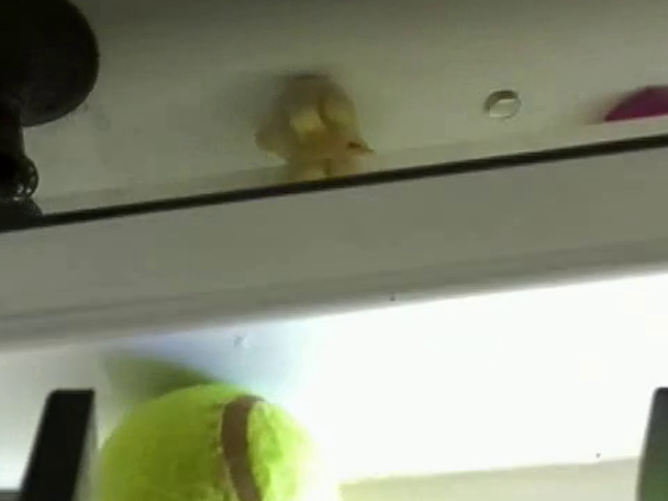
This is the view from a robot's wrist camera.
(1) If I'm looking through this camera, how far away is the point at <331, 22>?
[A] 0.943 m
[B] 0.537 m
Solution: [B]
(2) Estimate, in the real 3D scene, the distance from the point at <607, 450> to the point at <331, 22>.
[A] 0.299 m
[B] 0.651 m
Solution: [A]
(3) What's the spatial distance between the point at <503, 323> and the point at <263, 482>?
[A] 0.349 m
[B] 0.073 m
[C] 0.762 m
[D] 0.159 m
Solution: [B]
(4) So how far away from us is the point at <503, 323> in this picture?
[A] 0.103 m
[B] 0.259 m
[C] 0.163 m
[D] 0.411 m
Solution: [B]
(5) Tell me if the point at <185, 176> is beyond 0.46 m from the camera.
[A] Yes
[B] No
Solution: [A]
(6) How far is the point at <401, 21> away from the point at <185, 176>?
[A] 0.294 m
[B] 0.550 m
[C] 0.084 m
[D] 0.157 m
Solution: [D]
